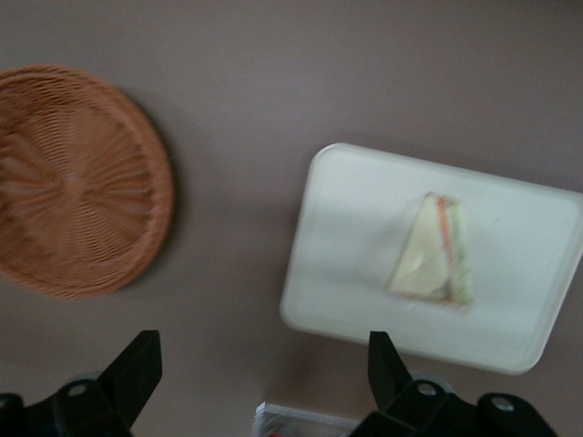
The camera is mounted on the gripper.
You're trying to reach the basket at [87, 191]. Move left or right? The answer is left.
Robot, how far forward along the gripper's pointing direction is the basket at [87, 191] from your fingertips? Round it. Around 33 cm forward.
